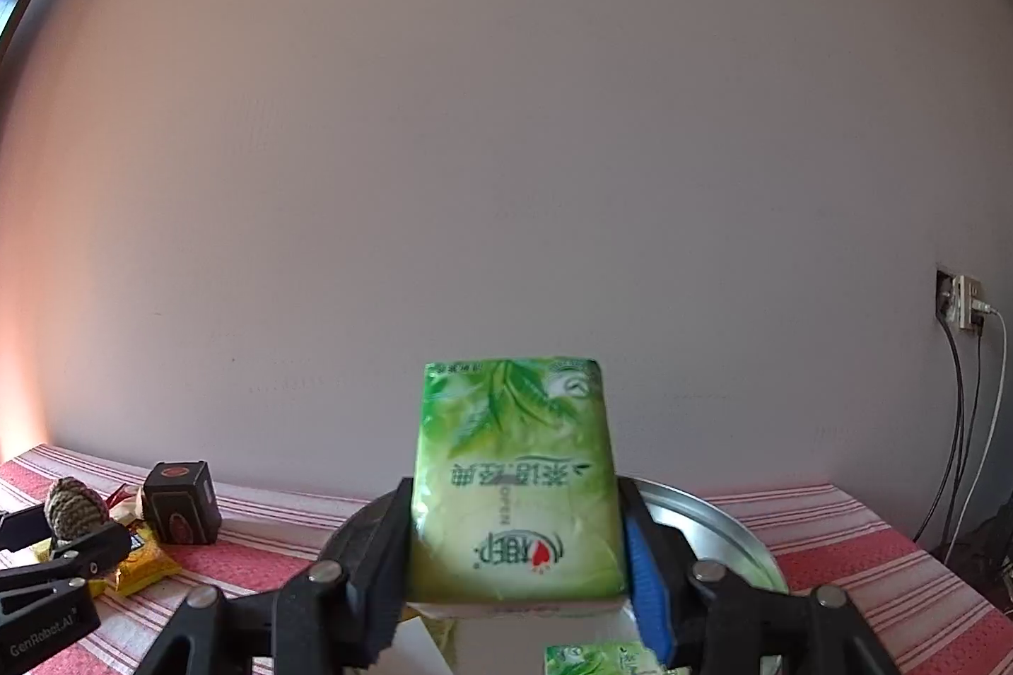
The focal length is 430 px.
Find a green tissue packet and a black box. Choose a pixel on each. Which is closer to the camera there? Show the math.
Green tissue packet: pixel (517, 515), depth ≈ 9.7 cm
Black box: pixel (179, 500), depth ≈ 26.5 cm
Compare the depths: 9.7 < 26.5
Answer: green tissue packet
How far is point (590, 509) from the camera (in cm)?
9.8
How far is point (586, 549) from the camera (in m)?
0.092
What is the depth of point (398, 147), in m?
0.342
